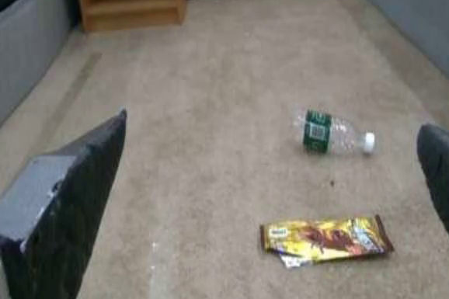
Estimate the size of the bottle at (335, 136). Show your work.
Actual size ≈ 18.4 cm
Opposite edges: (295, 127), (374, 145)
Size in the image = sqrt((374 - 295)^2 + (145 - 127)^2) = 81 px
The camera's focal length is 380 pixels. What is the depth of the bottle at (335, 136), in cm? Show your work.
Depth = focal length * actual size / size in the image = 380 * 18.4 / 81 = 86.3 cm
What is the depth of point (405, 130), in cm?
87.9
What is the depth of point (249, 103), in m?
1.03
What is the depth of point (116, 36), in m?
1.49
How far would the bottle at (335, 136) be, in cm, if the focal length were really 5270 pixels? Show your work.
Depth = focal length * actual size / size in the image = 5270 * 18.4 / 81 = 1197.1 cm
